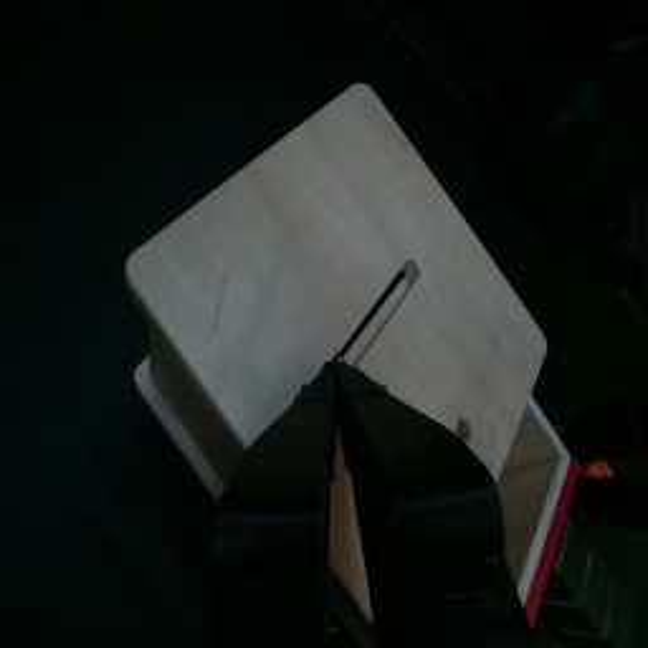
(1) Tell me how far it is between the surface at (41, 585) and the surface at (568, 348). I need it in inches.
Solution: About 17.8 inches apart.
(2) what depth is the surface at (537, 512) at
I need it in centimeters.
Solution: Roughly 20.4 centimeters.
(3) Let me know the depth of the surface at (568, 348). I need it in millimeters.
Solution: That's 407 millimeters.
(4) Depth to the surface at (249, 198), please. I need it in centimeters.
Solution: It's about 16.6 centimeters away.
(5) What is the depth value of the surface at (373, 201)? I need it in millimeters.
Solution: Roughly 192 millimeters from the viewpoint.
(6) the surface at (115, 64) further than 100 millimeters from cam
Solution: yes
